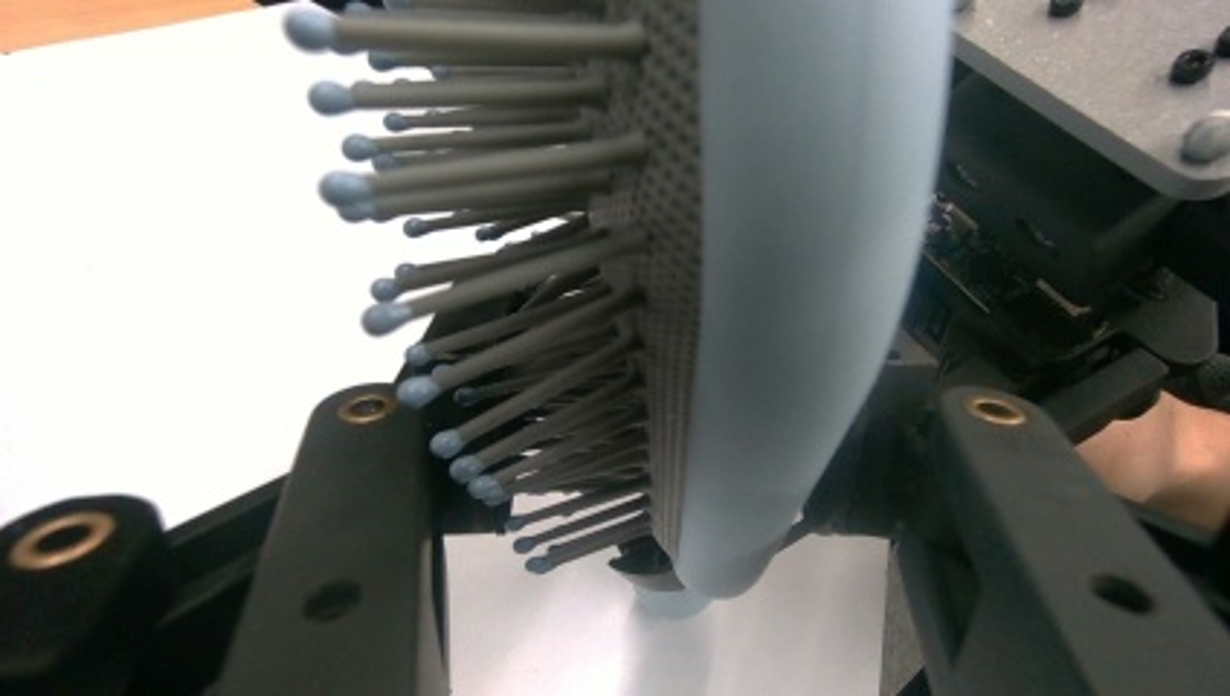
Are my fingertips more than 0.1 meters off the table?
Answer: yes
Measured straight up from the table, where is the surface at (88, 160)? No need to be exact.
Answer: 0.00 meters
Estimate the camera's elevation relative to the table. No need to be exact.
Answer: 0.21 meters
